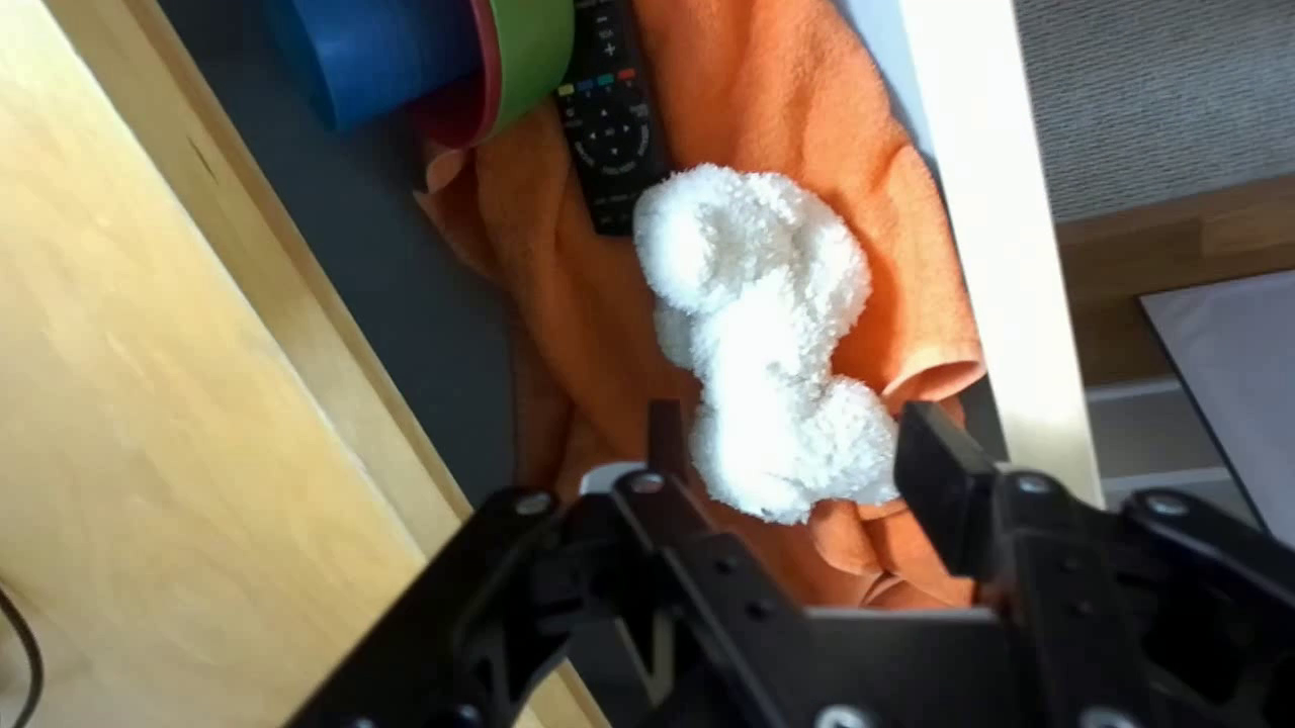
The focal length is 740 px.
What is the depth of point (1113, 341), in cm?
94.1
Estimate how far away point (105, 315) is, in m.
0.242
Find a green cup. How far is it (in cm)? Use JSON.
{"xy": [531, 62], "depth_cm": 30.8}
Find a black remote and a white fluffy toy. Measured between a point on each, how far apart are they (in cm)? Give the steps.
Black remote: at (612, 131), depth: about 35.8 cm
White fluffy toy: at (759, 335), depth: about 32.5 cm
Offset in the image plane: about 11.9 cm
Depth offset = 35.8 - 32.5 = 3.3 cm
Total distance = sqrt(offset in the image plane^2 + depth offset^2) = sqrt(11.9^2 + 3.3^2) = 12.3 cm
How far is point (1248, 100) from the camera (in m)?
0.798
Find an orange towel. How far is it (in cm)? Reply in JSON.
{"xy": [779, 82], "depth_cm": 34.3}
